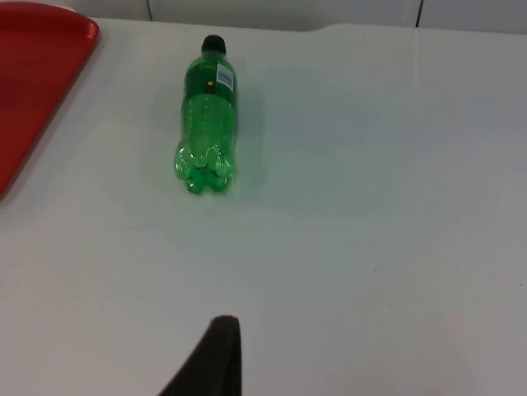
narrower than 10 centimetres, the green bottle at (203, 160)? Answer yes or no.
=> yes
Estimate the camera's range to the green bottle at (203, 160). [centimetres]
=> approx. 48.9 centimetres
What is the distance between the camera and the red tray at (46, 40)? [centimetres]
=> approx. 71.5 centimetres
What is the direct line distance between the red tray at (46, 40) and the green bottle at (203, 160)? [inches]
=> approx. 15.2 inches
